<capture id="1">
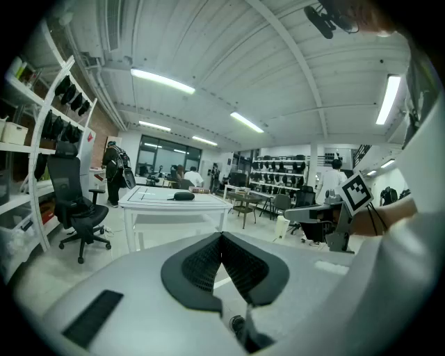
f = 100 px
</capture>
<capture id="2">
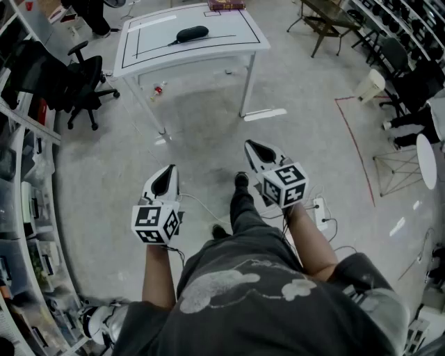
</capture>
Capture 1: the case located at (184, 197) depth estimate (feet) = 2.5
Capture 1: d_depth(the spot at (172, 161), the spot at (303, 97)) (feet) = 10.7
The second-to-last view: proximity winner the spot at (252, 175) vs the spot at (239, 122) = spot at (239, 122)
